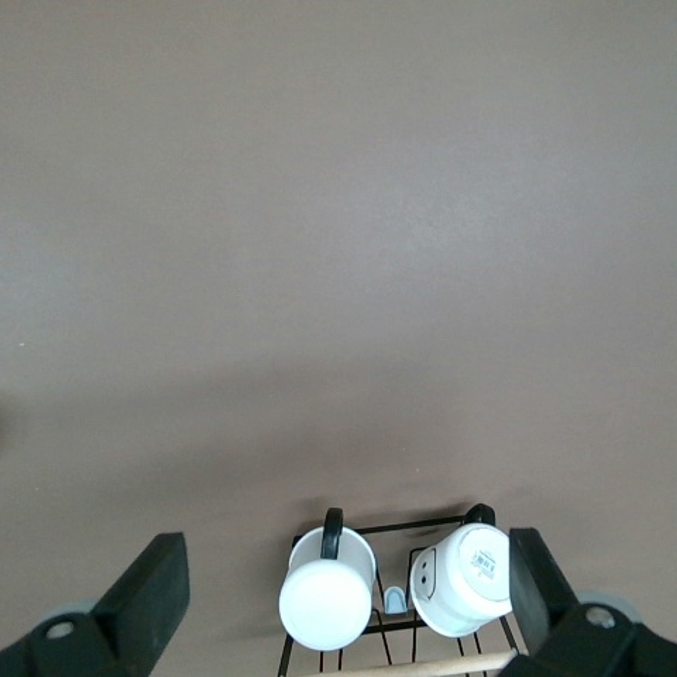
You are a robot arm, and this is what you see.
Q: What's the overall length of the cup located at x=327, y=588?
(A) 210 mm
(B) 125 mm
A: B
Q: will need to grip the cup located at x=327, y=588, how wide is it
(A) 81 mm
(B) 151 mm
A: A
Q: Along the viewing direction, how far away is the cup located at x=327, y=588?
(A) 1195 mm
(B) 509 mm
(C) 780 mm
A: B
